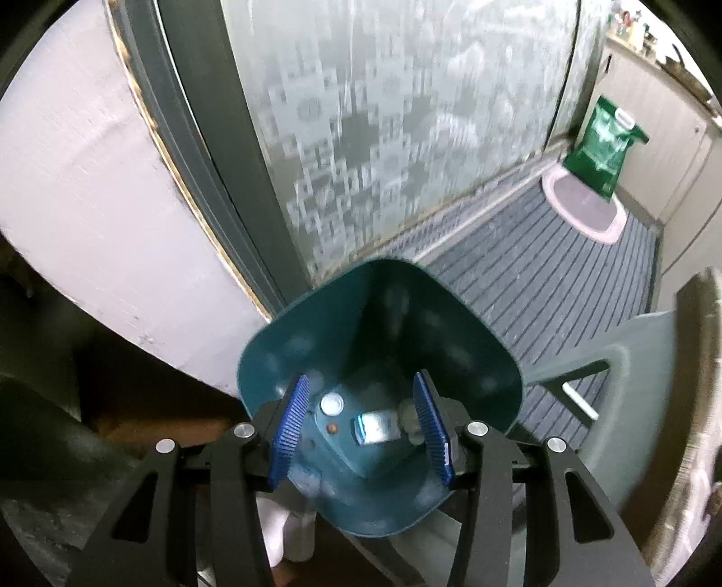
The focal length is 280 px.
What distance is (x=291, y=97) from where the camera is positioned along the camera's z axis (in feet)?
0.659

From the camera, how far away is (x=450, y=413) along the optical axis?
8.5 cm

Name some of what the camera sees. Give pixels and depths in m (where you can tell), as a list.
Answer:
- grey plastic chair [632,361]
- white cap [332,404]: 0.479 m
- white crumpled tissue [409,418]: 0.446 m
- small blue-and-white packet [375,427]: 0.446 m
- teal trash bin [474,357]: 0.284 m

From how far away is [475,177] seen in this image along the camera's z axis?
537mm

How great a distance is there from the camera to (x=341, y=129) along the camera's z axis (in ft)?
0.868

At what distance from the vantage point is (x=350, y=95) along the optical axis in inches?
9.22

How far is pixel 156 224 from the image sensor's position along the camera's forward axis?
6.60 inches

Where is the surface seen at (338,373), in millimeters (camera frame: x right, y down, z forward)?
(-38, 121, 480)

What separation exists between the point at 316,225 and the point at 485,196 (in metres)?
0.481

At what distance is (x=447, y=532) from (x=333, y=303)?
0.848ft

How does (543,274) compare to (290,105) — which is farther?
(543,274)

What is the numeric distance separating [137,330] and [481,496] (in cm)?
29.9

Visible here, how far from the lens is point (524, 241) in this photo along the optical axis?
0.660 metres

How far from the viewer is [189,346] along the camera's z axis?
0.282m

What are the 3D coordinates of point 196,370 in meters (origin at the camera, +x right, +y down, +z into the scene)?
(-0.218, 0.087, 0.317)

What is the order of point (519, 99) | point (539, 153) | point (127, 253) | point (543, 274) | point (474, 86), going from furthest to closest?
point (539, 153) → point (543, 274) → point (519, 99) → point (474, 86) → point (127, 253)

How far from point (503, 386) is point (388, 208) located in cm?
31.6

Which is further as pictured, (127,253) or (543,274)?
(543,274)
